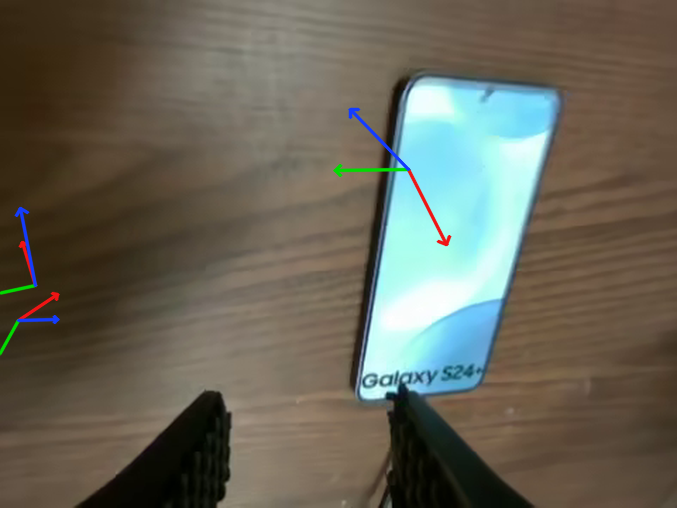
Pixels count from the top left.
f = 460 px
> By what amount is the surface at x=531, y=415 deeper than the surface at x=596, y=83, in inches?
Estimated 3.1 inches.
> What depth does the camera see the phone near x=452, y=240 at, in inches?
8.6 inches, roughly.
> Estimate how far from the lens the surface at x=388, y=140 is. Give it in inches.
Somewhere near 7.7 inches.
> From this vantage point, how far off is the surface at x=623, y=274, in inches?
Looks like 10.9 inches.
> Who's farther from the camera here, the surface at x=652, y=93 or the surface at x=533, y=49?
The surface at x=652, y=93 is further away.
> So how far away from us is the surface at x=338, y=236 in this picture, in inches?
8.1 inches from the camera.
